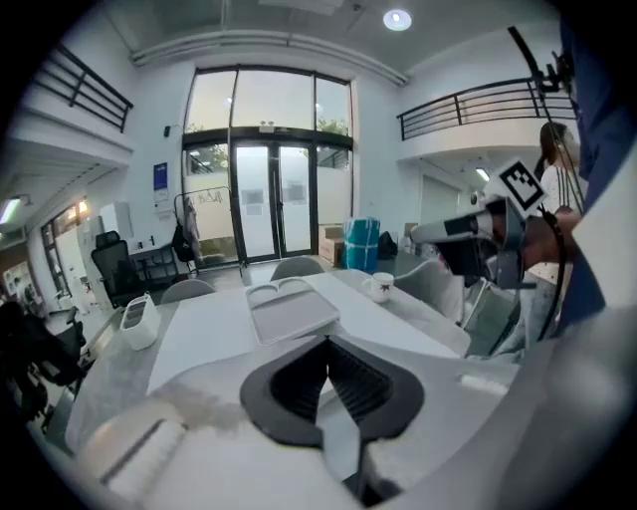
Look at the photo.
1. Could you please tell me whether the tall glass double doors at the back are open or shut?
They appear shut.
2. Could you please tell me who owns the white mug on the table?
Sorry, the photo can't show that.
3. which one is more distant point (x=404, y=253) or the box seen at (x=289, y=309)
Point (x=404, y=253).
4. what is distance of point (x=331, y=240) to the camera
2.62 m.
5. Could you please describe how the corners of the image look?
Dark, with heavy vignetting.
